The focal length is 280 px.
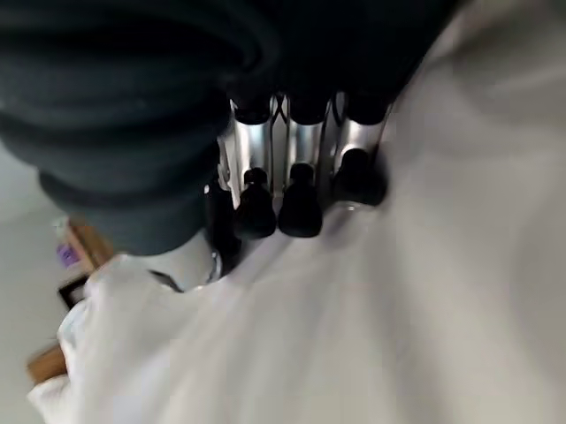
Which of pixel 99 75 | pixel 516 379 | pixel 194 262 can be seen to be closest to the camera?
pixel 99 75

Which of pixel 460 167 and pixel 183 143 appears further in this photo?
pixel 460 167

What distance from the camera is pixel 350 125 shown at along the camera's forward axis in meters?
0.088

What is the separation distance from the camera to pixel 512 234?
0.078m

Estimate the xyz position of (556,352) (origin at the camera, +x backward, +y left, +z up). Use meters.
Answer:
(-0.066, -0.069, -0.031)

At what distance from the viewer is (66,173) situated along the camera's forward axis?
6.6 cm

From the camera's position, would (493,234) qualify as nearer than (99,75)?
No

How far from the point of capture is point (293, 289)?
0.430 feet

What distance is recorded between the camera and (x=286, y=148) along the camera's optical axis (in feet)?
0.328

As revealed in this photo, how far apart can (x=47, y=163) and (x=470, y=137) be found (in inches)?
4.57

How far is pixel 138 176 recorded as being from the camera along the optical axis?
69mm

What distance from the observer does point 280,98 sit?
88mm

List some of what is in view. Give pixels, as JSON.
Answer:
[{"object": "white cloth", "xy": [371, 336]}]

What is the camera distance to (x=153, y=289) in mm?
195

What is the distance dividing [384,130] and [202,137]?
0.066 metres

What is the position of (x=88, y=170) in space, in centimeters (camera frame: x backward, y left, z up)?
(-6.5, 4.2, 1.3)
